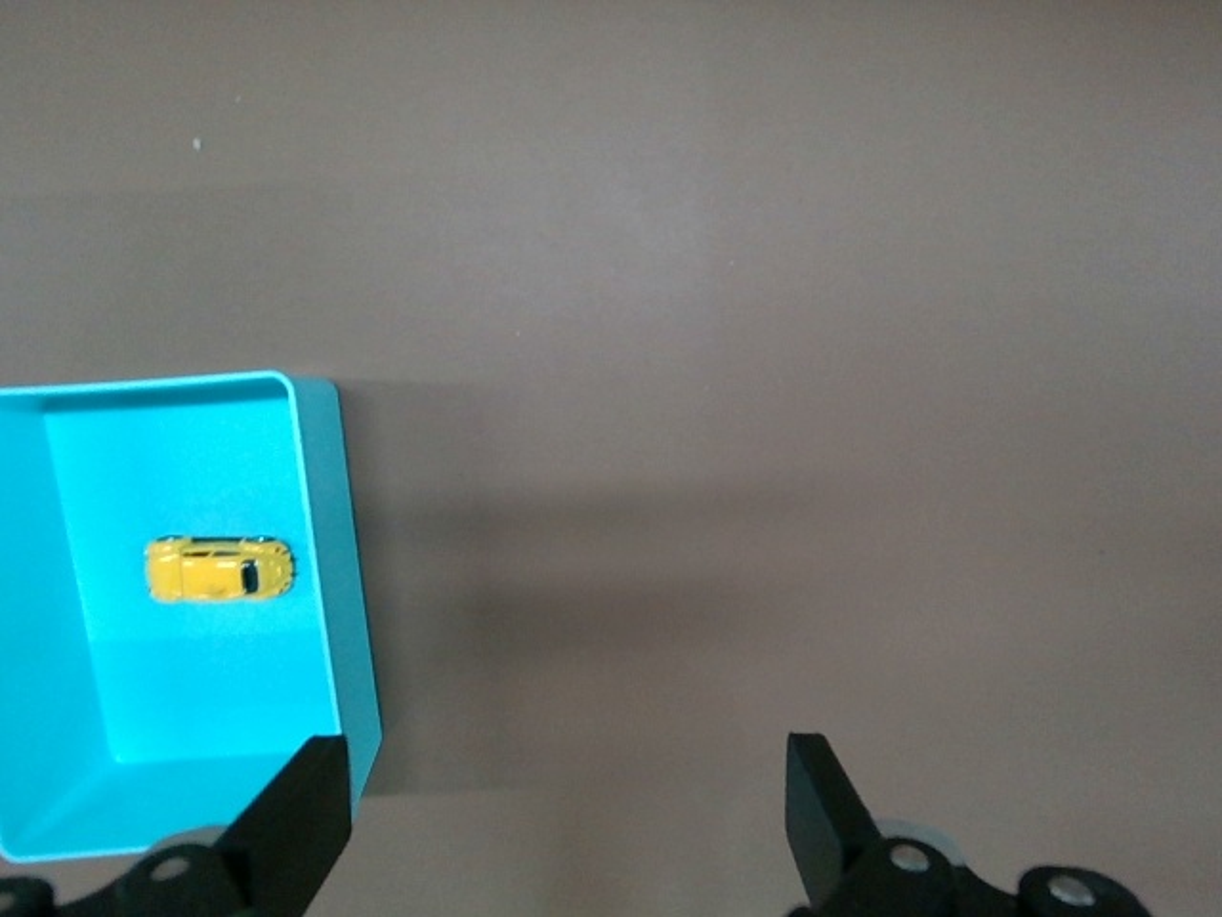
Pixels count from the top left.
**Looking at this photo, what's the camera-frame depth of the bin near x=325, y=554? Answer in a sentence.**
Measured from the camera, the bin near x=325, y=554 is 49.2 cm away.

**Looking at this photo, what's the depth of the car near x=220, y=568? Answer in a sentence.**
Measured from the camera, the car near x=220, y=568 is 54.6 cm away.

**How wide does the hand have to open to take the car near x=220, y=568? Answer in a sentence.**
For the car near x=220, y=568, the width is 4.7 cm.

